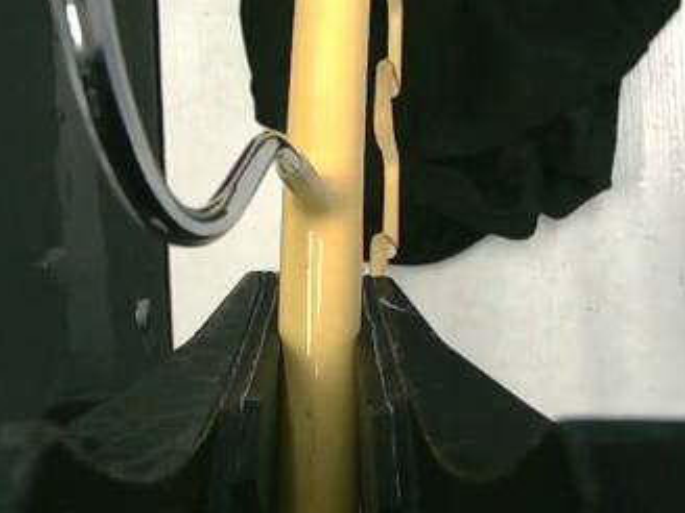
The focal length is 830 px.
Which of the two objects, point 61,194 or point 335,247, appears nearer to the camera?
point 335,247

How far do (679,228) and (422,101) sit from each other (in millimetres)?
138

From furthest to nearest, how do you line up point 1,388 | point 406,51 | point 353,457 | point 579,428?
point 1,388 → point 406,51 → point 353,457 → point 579,428

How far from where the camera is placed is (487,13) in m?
0.332

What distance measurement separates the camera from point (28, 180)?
18.55 inches

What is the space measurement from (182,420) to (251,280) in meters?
0.058

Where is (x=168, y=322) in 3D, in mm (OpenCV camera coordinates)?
(-98, 36, 464)

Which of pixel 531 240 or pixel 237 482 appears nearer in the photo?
pixel 237 482

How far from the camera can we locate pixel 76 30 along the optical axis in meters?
0.060

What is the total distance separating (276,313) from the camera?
123 mm

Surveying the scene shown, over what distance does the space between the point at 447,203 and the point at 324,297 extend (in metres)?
0.277

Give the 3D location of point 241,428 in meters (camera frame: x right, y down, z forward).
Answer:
(-0.010, 0.017, 0.083)

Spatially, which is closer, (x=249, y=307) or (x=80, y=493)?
(x=80, y=493)

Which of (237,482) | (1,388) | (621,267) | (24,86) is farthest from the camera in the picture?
(1,388)

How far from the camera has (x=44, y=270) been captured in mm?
477

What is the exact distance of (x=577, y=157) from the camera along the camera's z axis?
364 millimetres

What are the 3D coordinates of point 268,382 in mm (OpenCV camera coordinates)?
(-9, 15, 103)

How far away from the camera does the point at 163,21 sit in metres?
0.436

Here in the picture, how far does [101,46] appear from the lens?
2.38 inches

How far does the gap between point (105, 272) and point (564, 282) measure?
9.87 inches

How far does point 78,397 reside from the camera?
0.482 metres

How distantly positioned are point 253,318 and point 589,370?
0.323 m

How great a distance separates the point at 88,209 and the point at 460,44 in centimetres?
23.8
